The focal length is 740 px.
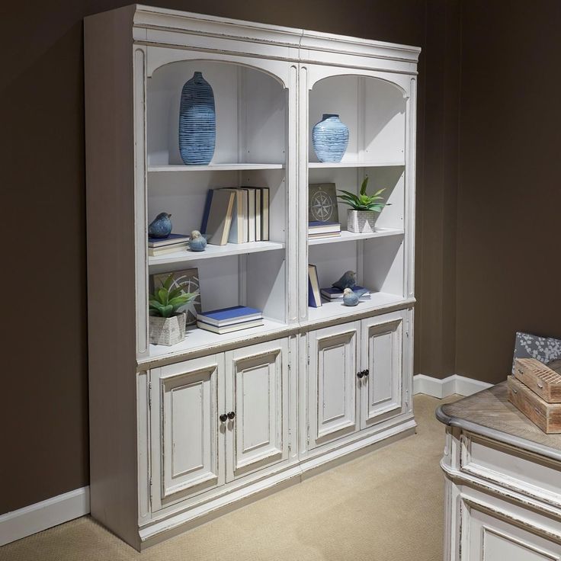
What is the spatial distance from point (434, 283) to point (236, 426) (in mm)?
1835

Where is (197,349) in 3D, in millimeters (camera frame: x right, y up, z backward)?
(-327, -270, -2900)

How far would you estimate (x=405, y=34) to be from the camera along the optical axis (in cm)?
416

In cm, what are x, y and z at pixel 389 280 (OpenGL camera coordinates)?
(57, 0, -389)

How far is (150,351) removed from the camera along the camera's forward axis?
2820 millimetres

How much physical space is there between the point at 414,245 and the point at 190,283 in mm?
1264

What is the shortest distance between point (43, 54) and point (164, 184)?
2.27 feet

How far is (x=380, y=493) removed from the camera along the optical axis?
129 inches

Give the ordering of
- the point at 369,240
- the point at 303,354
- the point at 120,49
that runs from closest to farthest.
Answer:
the point at 120,49
the point at 303,354
the point at 369,240

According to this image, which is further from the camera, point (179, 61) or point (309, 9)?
point (309, 9)

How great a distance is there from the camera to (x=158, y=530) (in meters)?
2.85

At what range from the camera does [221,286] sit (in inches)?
133

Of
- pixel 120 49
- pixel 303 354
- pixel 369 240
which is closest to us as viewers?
pixel 120 49

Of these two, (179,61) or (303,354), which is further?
(303,354)

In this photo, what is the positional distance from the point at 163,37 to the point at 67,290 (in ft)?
3.38

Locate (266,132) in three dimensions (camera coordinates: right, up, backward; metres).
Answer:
(-0.06, 0.65, -3.27)

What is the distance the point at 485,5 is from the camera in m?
4.14

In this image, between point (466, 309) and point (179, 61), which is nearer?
point (179, 61)

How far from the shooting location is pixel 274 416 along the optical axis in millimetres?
3240

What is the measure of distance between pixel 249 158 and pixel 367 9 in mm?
1215

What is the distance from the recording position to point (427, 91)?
14.1 ft

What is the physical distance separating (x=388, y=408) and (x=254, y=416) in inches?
36.1

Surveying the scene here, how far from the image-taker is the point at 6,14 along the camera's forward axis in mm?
2633
